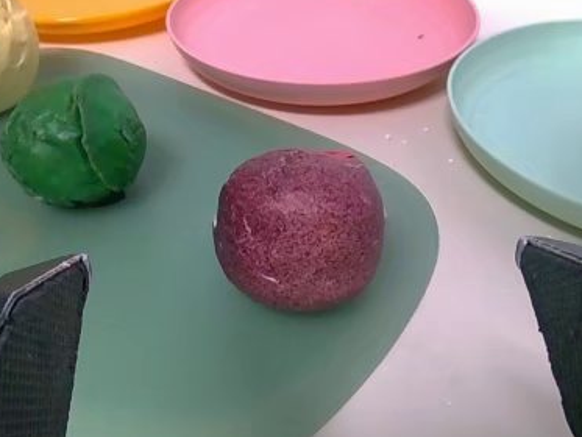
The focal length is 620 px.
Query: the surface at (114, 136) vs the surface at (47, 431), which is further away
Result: the surface at (114, 136)
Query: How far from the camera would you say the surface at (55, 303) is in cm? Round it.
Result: 8 cm
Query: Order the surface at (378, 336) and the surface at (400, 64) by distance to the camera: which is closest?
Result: the surface at (378, 336)
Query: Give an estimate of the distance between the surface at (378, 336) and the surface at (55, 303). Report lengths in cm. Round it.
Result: 15 cm
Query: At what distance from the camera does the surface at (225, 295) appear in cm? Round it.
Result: 23 cm
